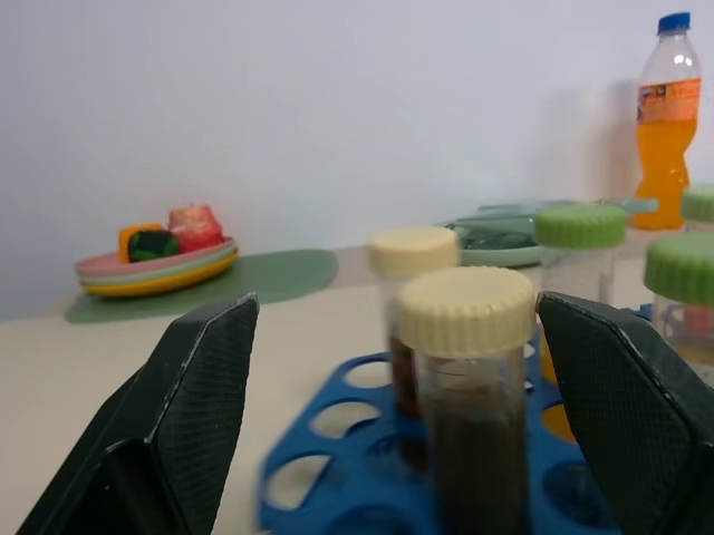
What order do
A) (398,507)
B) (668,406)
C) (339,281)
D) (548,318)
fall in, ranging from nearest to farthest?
(668,406) → (548,318) → (398,507) → (339,281)

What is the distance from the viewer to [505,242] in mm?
499

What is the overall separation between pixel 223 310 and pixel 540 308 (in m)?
0.069

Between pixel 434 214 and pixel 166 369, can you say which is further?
pixel 434 214

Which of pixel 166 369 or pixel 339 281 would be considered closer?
pixel 166 369

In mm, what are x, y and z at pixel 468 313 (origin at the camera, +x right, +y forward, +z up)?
(24, 97, -10)

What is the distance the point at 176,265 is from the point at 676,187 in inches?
24.07

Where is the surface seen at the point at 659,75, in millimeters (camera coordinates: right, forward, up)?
(358, 519, 230)

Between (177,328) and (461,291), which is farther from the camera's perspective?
(461,291)

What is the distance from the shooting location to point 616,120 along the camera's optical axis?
0.602 metres

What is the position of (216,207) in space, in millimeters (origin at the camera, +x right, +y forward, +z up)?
(-206, 648, 90)

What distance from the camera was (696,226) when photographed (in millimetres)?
183

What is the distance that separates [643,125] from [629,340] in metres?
0.592

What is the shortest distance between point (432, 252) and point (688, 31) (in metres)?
0.642

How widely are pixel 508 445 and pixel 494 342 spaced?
3.2 cm

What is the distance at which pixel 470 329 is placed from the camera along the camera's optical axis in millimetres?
97

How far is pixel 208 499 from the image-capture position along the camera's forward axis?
0.071m

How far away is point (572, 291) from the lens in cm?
17.3

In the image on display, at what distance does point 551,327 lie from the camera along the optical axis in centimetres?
9.6

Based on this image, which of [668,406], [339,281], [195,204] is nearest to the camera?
[668,406]

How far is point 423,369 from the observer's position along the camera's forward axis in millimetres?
111

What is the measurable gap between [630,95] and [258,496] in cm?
67.7

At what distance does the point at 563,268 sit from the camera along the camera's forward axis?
17.0cm
